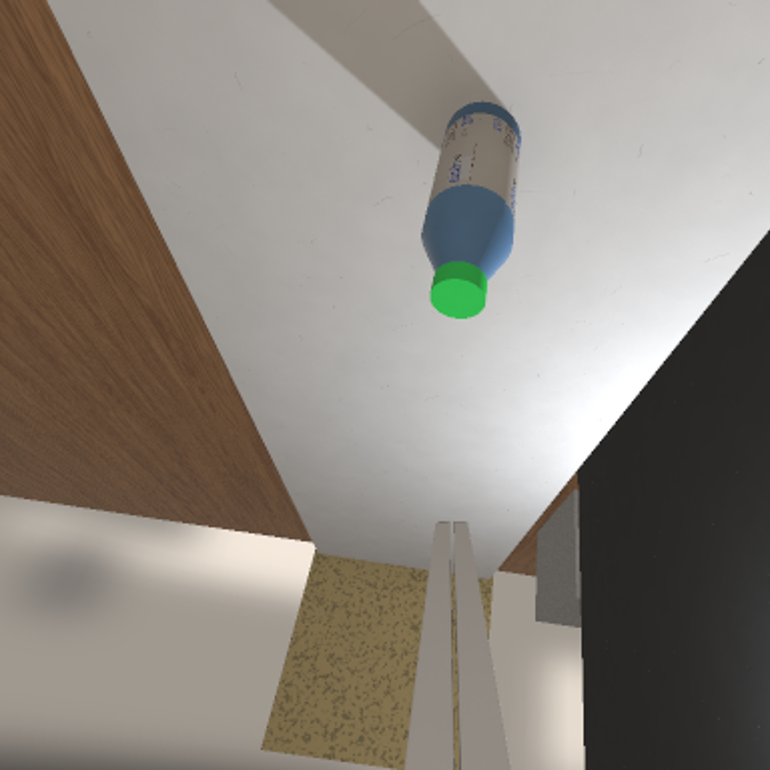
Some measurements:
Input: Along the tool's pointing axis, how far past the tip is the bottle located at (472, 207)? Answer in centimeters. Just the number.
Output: 20
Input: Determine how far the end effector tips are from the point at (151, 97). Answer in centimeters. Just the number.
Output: 40
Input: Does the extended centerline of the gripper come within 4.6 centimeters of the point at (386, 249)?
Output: No.
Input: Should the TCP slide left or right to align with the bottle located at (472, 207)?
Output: right
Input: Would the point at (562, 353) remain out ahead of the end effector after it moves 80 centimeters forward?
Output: No.
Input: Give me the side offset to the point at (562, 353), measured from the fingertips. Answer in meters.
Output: right: 0.13
